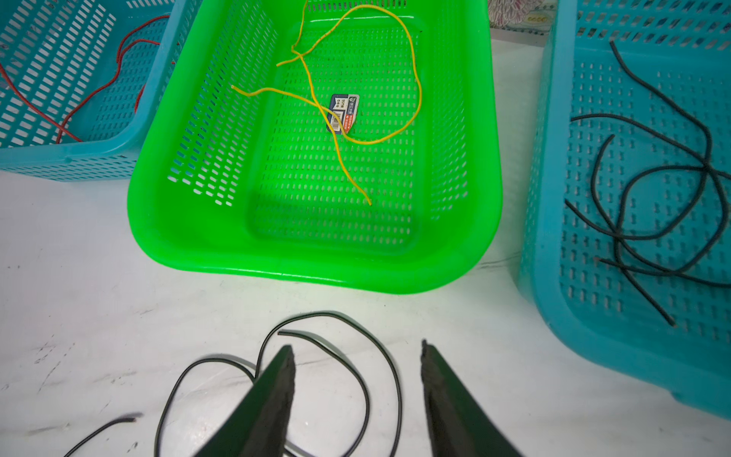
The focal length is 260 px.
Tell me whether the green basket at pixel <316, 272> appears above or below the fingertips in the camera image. above
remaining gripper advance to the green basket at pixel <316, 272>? about 0.063 m
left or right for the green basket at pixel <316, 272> left
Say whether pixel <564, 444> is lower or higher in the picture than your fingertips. lower
